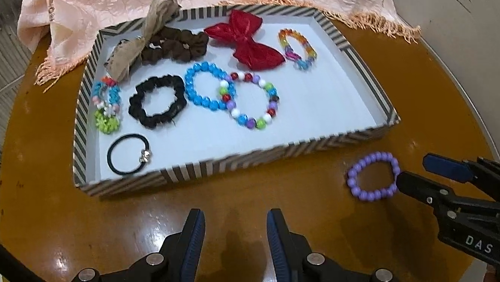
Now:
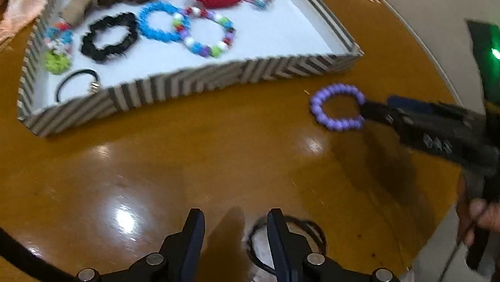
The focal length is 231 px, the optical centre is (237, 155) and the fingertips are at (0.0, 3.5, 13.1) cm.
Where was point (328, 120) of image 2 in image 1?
[362, 192]
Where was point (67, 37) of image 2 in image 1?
[115, 94]
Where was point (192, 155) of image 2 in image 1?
[235, 228]
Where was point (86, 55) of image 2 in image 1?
[135, 118]
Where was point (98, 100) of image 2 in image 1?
[151, 177]
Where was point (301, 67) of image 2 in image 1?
[340, 142]
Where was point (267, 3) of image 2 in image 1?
[309, 63]
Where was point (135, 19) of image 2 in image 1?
[182, 83]
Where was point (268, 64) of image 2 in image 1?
[310, 144]
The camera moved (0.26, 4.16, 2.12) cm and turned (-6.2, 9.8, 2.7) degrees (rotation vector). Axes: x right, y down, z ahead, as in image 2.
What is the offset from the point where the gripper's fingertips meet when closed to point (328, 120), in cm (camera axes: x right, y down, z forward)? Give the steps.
Same point in image 1: (362, 192)
Lens distortion: too large to triangulate
Depth by eye ≈ 20.0 cm
Right of the camera ≈ 8.5 cm
Down from the camera ≈ -3.3 cm
Offset = (right, down, depth) - fingertips = (8.5, -3.3, 20.0) - (0.0, 3.5, 13.1) = (8.5, -6.8, 6.9) cm
Between the fingers? no
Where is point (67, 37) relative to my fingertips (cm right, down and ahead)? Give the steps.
Same point in image 1: (115, 94)
Lens distortion: too large to triangulate
Depth by eye ≈ 16.9 cm
Right of the camera ≈ -17.7 cm
Down from the camera ≈ -12.4 cm
Offset = (right, down, depth) - fingertips = (-17.7, -12.4, 16.9) - (0.0, 3.5, 13.1) = (-17.7, -15.9, 3.8) cm
Between the fingers? no
